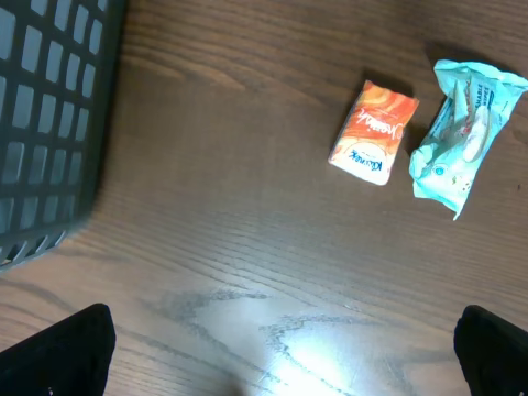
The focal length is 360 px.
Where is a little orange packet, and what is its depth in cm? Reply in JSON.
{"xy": [364, 152], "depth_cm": 28.6}
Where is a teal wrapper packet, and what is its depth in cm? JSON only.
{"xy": [482, 89], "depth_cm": 27.1}
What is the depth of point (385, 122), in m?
0.283
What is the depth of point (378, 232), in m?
0.320
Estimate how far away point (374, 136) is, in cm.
28.4
